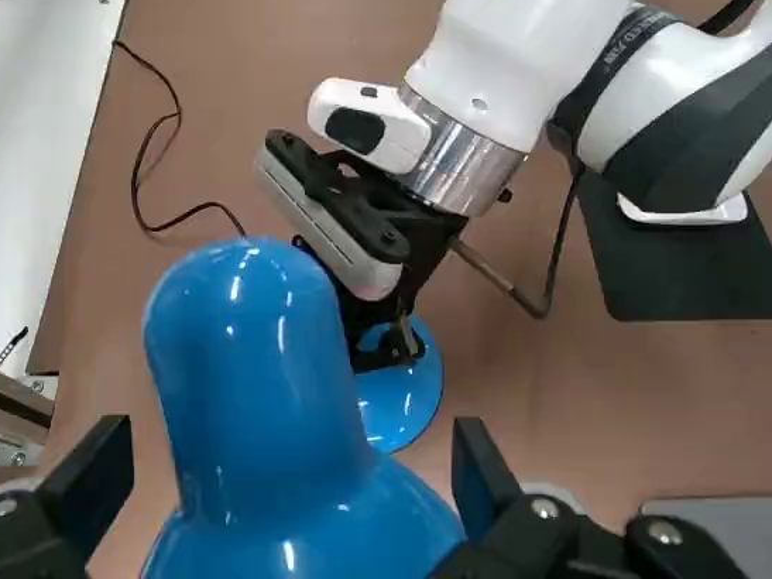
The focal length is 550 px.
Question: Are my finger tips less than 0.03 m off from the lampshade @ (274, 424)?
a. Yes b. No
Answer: a

